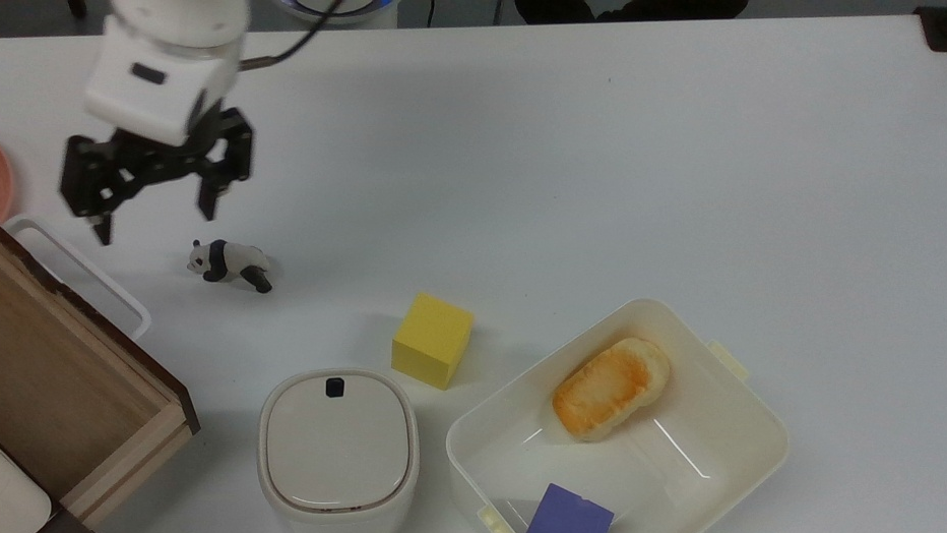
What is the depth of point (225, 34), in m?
0.577
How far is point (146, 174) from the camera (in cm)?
67.8
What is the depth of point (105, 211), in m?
0.694
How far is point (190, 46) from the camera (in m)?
0.570
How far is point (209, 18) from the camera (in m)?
0.562
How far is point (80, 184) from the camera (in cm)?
65.9
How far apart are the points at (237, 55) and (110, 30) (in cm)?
8.2
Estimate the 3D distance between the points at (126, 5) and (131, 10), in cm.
0.4
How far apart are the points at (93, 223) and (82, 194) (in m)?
0.044
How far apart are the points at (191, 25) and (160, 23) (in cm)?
1.9
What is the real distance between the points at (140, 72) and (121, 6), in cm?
4.4
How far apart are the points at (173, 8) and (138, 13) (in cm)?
2.4
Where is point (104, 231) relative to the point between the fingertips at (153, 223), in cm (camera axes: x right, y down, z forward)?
-2.7, 1.3, -4.4
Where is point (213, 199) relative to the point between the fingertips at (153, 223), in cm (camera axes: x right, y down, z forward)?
5.0, -2.0, 0.2
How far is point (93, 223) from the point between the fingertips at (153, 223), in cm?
6.2
